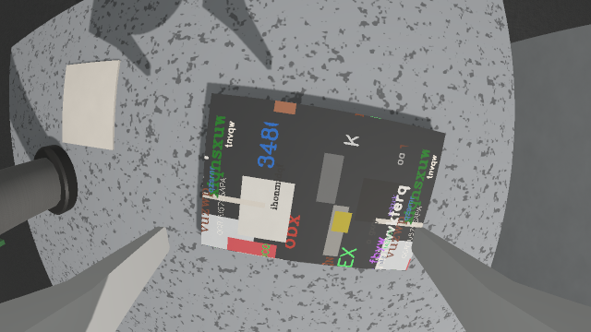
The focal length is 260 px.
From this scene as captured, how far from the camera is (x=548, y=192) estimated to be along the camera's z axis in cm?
35.2

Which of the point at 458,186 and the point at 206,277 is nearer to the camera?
the point at 458,186

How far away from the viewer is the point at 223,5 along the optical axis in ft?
0.642

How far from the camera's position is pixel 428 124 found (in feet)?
0.702

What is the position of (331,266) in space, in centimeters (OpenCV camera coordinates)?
(3.6, 10.3, 24.5)

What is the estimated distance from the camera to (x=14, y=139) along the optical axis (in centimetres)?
22.6

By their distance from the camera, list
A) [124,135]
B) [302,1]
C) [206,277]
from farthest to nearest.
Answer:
[206,277]
[124,135]
[302,1]

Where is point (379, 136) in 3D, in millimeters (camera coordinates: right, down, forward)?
(69, -25, 202)

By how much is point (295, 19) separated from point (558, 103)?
1.772ft

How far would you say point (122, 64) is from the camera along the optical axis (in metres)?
0.207

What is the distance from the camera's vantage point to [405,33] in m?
0.197

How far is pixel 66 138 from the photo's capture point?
221mm

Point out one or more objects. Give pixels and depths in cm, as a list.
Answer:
- book (315,183): 21.1 cm
- tile (90,104): 21.3 cm

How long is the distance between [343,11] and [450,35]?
0.108m

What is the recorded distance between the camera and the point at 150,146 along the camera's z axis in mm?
224

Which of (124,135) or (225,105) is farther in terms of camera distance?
(124,135)

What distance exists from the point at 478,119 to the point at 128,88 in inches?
13.97

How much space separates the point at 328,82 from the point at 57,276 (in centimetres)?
50.8
